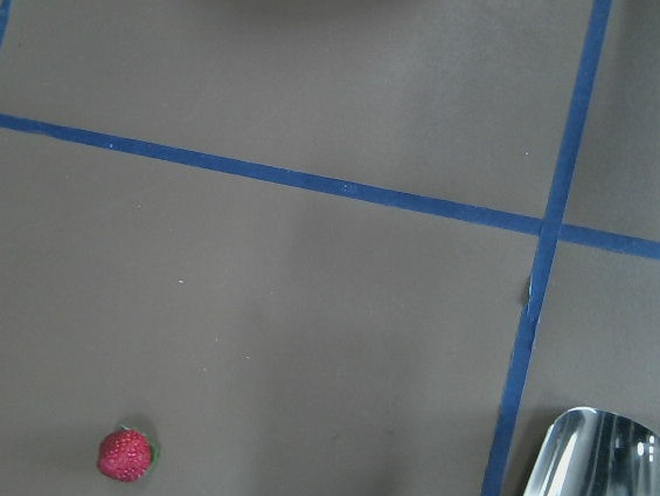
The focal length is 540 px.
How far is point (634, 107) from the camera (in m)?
0.309
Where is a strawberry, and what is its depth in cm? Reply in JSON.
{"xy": [129, 454], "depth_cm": 32.6}
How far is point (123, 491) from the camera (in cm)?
35.0
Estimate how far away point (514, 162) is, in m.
0.320
